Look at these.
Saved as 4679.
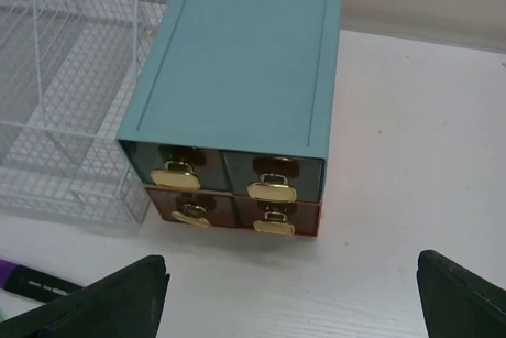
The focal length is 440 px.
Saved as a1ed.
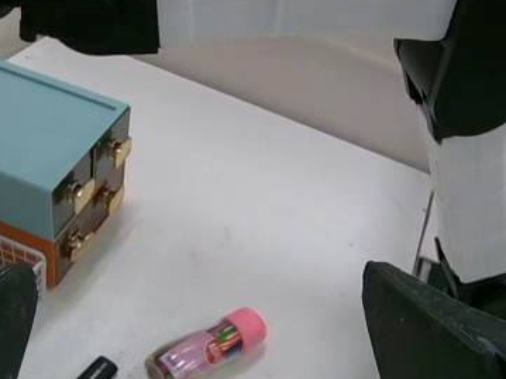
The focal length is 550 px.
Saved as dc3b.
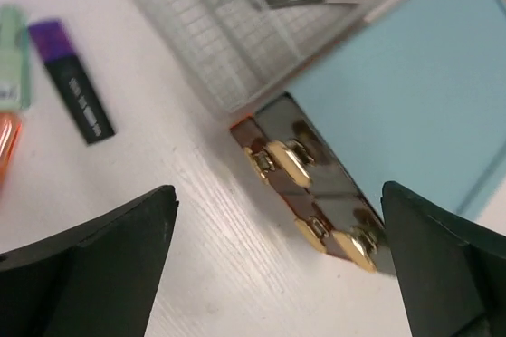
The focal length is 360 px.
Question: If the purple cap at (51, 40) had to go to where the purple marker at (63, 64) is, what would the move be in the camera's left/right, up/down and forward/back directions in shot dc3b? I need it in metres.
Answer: Right: 0.009 meters / down: 0.019 meters / forward: 0.001 meters.

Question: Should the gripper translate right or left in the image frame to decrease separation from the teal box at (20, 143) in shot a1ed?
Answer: Left.

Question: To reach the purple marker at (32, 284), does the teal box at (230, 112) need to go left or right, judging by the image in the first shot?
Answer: Left.

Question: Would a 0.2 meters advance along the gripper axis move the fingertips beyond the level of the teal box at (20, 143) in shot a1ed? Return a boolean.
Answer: False

